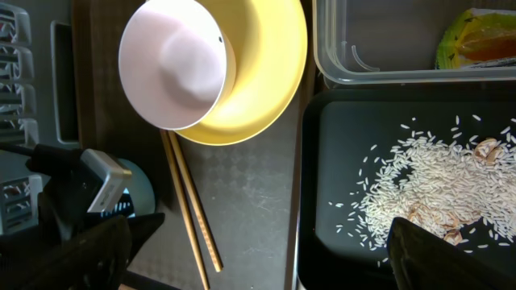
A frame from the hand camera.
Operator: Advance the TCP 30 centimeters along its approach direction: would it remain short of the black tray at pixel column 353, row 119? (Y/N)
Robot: N.
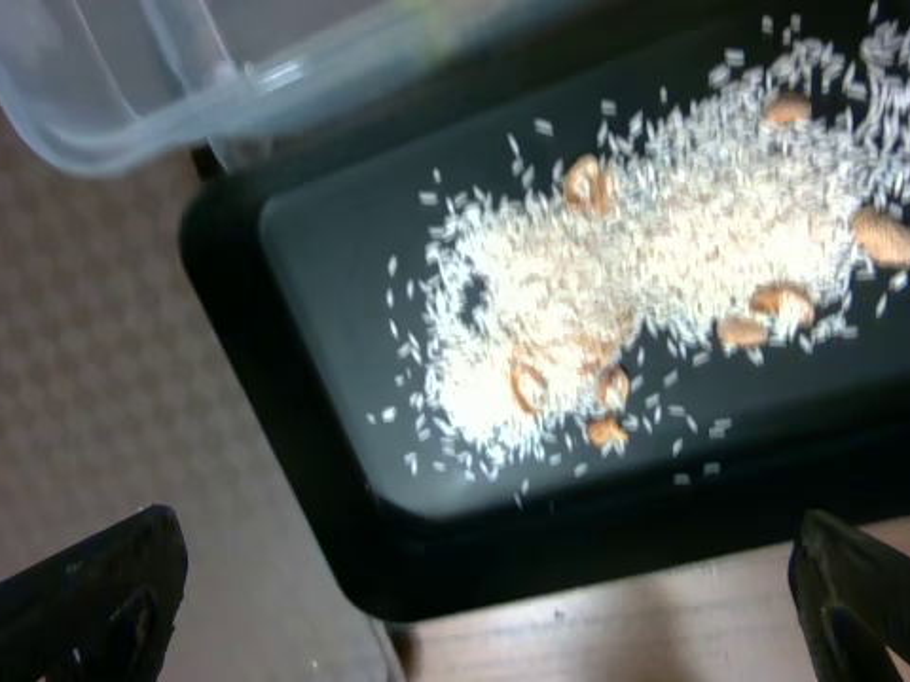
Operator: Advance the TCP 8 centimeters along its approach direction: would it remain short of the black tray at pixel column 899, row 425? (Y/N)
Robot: Y.
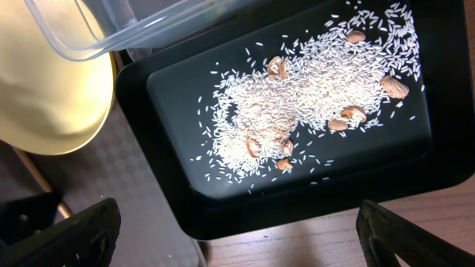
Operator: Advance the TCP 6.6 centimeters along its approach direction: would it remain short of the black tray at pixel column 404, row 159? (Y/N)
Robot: Y.
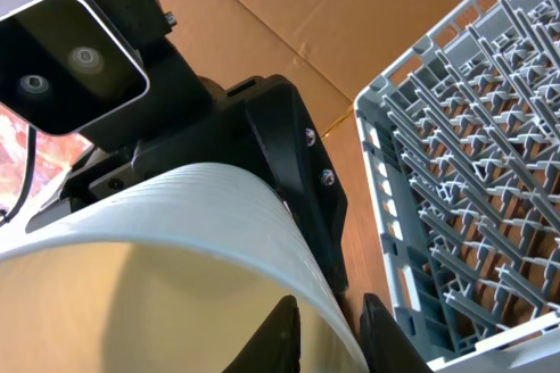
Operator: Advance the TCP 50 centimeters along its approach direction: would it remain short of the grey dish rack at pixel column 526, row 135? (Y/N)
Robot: N.
